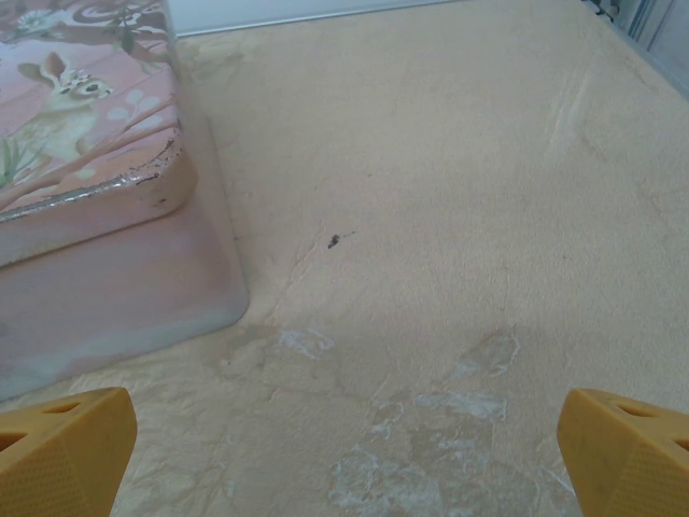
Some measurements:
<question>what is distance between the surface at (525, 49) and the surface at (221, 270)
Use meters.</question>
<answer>0.277 meters</answer>
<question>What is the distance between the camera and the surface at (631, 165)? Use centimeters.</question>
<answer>22.4 centimeters</answer>
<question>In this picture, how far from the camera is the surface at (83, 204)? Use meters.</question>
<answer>0.115 meters</answer>
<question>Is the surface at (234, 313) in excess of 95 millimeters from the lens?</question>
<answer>Yep</answer>
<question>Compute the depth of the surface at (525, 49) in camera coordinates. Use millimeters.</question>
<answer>305 millimeters</answer>
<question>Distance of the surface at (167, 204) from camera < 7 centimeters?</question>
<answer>Nope</answer>
